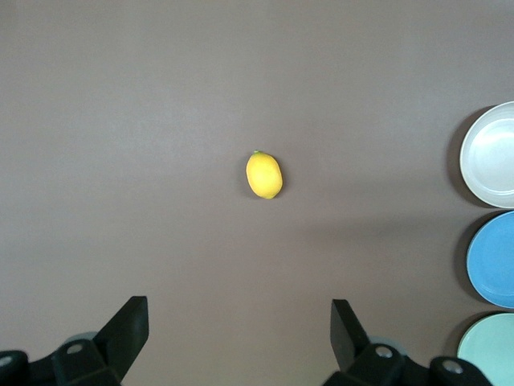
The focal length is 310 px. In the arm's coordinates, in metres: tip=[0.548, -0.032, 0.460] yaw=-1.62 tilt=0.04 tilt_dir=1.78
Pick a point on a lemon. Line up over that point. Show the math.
Lemon: pixel (263, 169)
Going straight down, the gripper lands at: (264, 204)
Error right in the picture ≈ 0.001 m
Error up in the picture ≈ 0.071 m
Picture right, in the arm's axes = (cos(yaw), sin(yaw)) = (cos(-1.62), sin(-1.62)) = (-0.049, -0.999)
Picture up, in the arm's axes = (-sin(yaw), cos(yaw)) = (0.999, -0.049)
Move = error right · picture right + error up · picture up = 0.001 · (-0.049, -0.999) + 0.071 · (0.999, -0.049) = (0.071, -0.004) m
Target = tip + move = (0.548, -0.032) + (0.071, -0.004) = (0.619, -0.036) m
Length of the move = √(0.071² + (-0.004)²) = 0.071 m
Lined up before the move (within 0.02 m)? 0.071 ≥ 0.02, so no
